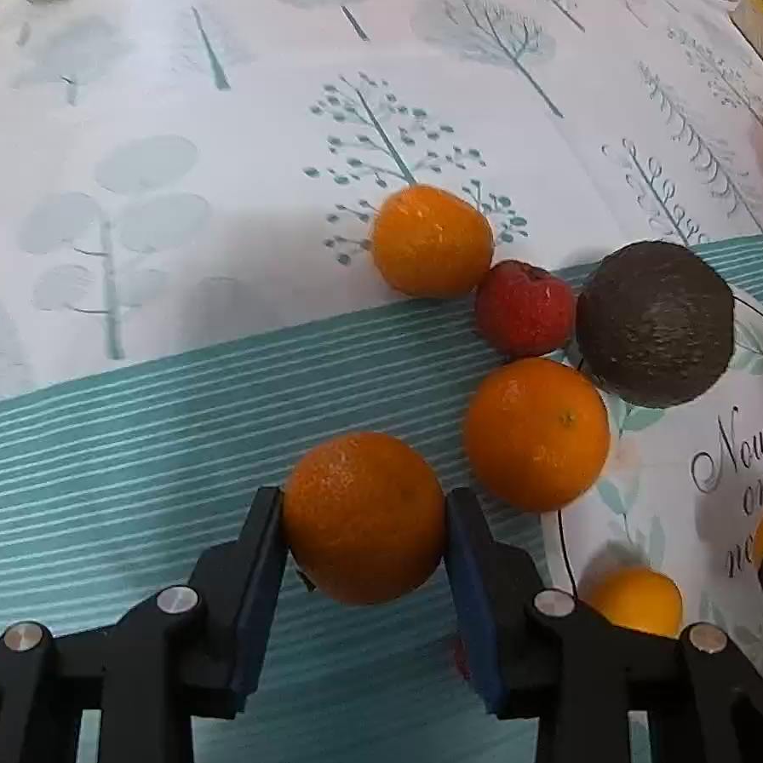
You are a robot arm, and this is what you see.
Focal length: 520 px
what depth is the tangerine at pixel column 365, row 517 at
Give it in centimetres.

10.6 cm

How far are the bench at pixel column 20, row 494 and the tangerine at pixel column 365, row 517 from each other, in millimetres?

121 mm

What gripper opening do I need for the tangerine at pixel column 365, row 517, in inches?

1.4 in

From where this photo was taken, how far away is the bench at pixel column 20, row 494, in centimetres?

14.5 cm

